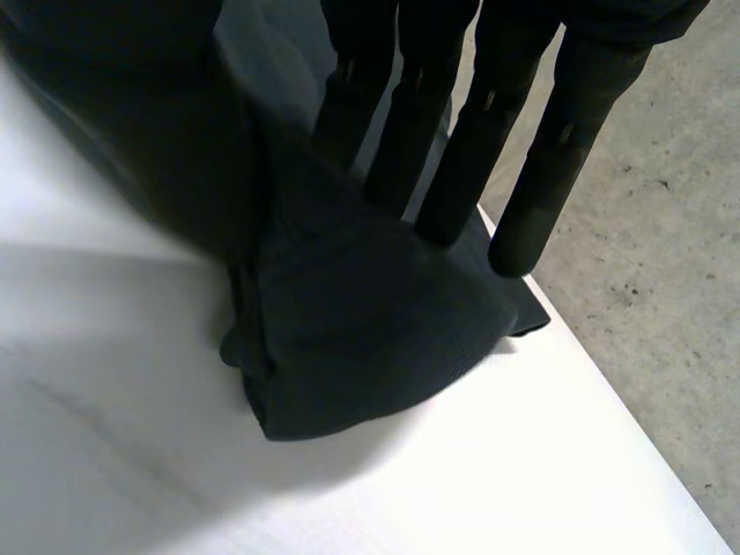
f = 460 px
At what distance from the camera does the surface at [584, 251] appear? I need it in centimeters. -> 52.3 centimeters
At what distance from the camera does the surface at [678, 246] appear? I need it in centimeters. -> 47.0 centimeters
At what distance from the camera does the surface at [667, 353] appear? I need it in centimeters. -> 46.7 centimeters
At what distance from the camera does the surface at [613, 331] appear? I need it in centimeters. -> 49.8 centimeters
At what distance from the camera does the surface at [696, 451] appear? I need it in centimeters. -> 44.7 centimeters
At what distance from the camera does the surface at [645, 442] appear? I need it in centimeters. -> 45.2 centimeters
